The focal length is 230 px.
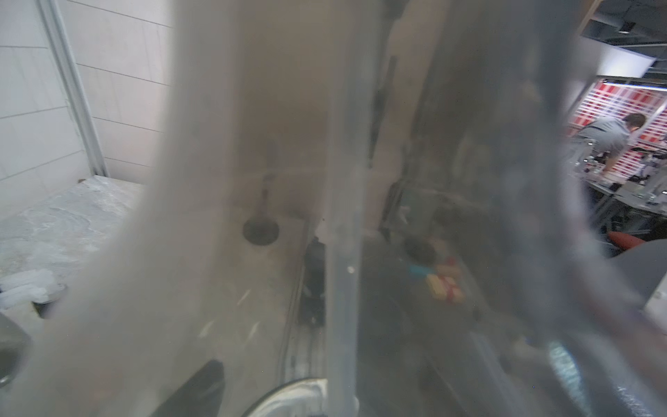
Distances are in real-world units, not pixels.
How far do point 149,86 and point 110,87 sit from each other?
107mm

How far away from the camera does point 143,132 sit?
687 mm

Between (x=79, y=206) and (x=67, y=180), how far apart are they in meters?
0.143

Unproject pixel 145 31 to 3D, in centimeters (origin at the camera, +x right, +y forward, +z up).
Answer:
(-43.1, 56.3, 42.4)

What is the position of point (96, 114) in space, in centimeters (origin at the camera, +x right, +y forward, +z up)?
(-64.8, 66.3, 28.0)

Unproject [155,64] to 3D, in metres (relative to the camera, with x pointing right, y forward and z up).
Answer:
(-0.432, 0.599, 0.371)

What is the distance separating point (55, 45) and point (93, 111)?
0.145 m

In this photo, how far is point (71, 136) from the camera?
65.9cm

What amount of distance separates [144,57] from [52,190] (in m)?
0.417

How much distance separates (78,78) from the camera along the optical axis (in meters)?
0.617

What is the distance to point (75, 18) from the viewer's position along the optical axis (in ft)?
1.814

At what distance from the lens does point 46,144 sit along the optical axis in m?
0.609

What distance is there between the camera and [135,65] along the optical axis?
600 mm

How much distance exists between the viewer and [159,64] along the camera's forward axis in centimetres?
59.7

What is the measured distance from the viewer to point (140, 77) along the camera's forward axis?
614 mm

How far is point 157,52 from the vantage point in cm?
58.5
